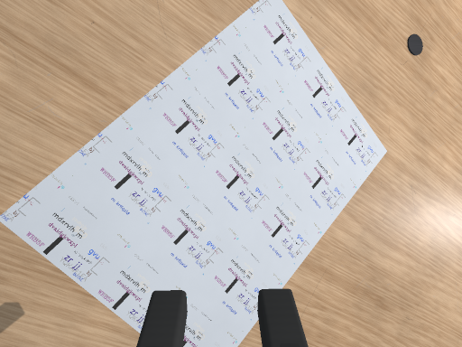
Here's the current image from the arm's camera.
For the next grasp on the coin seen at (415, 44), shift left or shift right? right
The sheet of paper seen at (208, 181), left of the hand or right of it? left
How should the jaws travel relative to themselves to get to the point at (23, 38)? left by 137 mm; up by 76 mm; forward by 161 mm
